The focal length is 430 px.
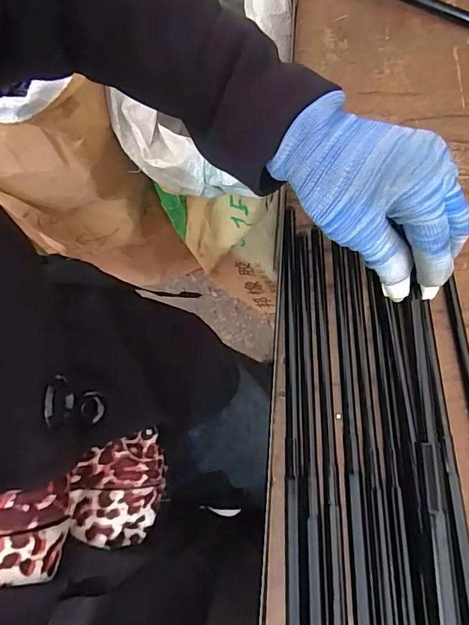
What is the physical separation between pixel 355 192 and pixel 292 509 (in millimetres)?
201

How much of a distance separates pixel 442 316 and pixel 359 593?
17.4 cm

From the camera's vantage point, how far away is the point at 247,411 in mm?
452

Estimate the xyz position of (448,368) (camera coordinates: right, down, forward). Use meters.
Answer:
(0.149, 0.035, 0.295)

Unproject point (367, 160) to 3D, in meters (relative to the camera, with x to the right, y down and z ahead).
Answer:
(0.065, -0.075, 0.192)

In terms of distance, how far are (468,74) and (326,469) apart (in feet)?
1.140

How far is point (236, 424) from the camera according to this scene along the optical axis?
43.7 cm

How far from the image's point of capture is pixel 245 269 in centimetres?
69.6

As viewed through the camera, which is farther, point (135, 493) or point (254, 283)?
point (254, 283)

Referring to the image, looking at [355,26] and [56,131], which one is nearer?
[355,26]

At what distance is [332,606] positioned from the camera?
28.5cm

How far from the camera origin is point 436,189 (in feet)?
0.614

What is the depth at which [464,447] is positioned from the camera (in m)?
0.286

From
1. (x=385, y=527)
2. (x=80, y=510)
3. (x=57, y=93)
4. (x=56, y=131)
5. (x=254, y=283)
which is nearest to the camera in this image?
(x=385, y=527)

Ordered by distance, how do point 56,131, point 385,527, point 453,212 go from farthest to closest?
point 56,131, point 385,527, point 453,212

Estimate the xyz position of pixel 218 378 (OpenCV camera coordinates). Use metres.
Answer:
(-0.011, 0.055, 0.440)

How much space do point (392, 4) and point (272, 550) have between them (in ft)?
1.497

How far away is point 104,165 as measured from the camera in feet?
1.598

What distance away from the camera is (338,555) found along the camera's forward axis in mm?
288

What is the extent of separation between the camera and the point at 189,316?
1.604 ft

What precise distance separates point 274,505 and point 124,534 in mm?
109

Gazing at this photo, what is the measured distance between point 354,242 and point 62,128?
0.348 metres
